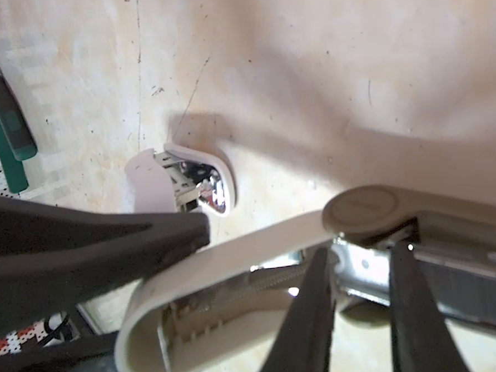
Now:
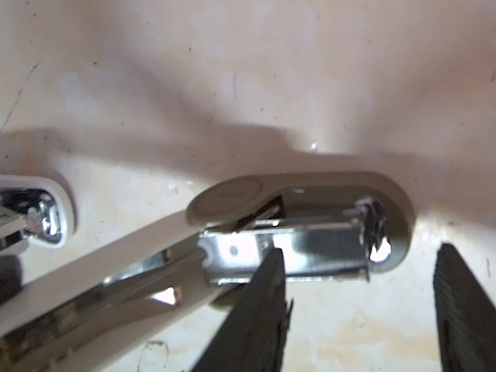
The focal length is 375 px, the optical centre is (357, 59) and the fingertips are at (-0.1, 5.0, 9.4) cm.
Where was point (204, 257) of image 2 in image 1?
[337, 262]
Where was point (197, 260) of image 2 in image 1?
[330, 264]
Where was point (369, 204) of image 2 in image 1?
out of view
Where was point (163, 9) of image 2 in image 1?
[304, 12]
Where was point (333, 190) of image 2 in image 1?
[477, 224]
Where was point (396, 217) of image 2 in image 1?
out of view
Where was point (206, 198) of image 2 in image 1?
[340, 204]
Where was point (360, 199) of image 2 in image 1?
out of view
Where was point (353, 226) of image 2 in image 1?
out of view
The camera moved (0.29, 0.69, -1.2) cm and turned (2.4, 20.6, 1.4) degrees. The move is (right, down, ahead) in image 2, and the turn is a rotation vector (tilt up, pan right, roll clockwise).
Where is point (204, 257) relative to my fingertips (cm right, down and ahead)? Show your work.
In image 1: (337, 262)
Lens distortion: small
With the camera's turn undone = (337, 262) rotated by (-2.4, -20.6, -1.4) degrees = (196, 304)
Parallax in y = 304 - 257 = 47 px
Pixels from centre = 304 - 59 = 245 px
Depth = (focal length · move down - pixels from centre · move ahead) / parallax = (375 · 0.69 - 245 · (-1.2)) / 47 = (258.75 - (-294)) / 47 = 552.75 / 47 = 11.8 cm
Right of the camera ≈ -4.9 cm
Down from the camera ≈ 5.9 cm
Offset = (right, down, depth) - fingertips = (-4.9, 5.9, 11.8) - (-0.1, 5.0, 9.4) = (-4.8, 0.9, 2.4) cm
Between the fingers? no
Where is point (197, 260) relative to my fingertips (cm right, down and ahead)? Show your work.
In image 1: (330, 264)
Lens distortion: small
With the camera's turn undone = (330, 264) rotated by (-2.4, -20.6, -1.4) degrees = (188, 309)
Parallax in y = 309 - 260 = 49 px
Pixels from centre = 309 - 59 = 250 px
Depth = (focal length · move down - pixels from centre · move ahead) / parallax = (375 · 0.69 - 250 · (-1.2)) / 49 = (258.75 - (-300)) / 49 = 558.75 / 49 = 11.4 cm
Right of the camera ≈ -4.9 cm
Down from the camera ≈ 5.7 cm
Offset = (right, down, depth) - fingertips = (-4.9, 5.7, 11.4) - (-0.1, 5.0, 9.4) = (-4.8, 0.7, 2.0) cm
Between the fingers? maybe
